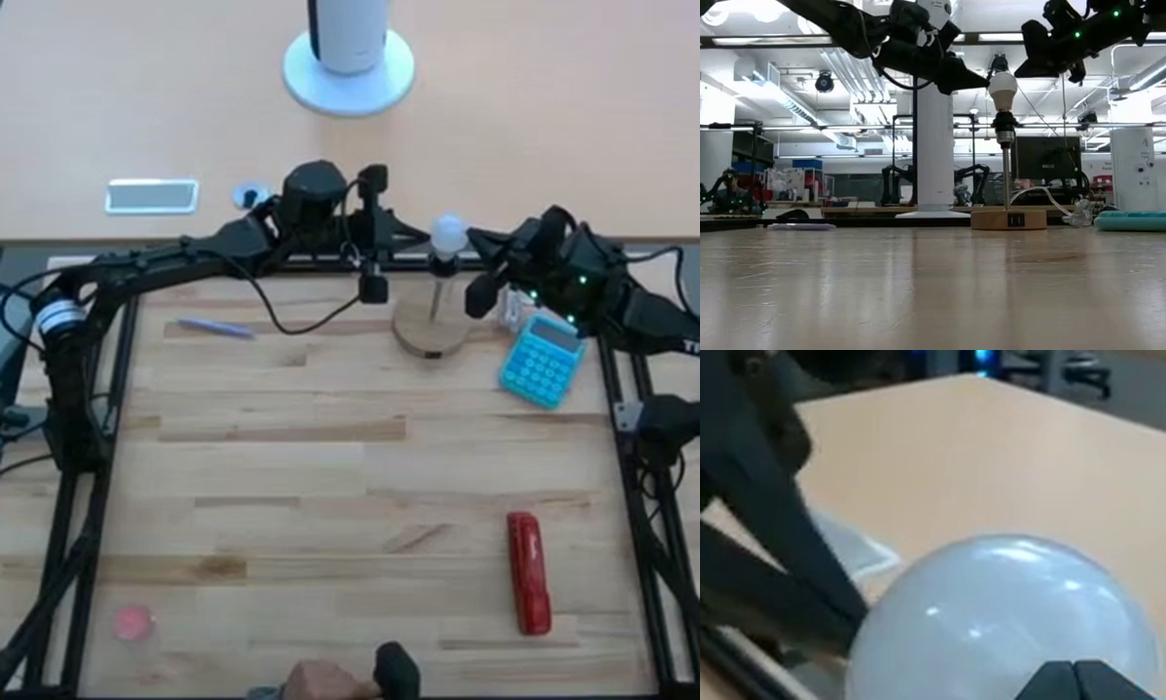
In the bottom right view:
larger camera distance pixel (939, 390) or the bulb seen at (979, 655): pixel (939, 390)
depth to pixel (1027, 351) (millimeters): 3451
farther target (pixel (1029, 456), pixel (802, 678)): pixel (1029, 456)
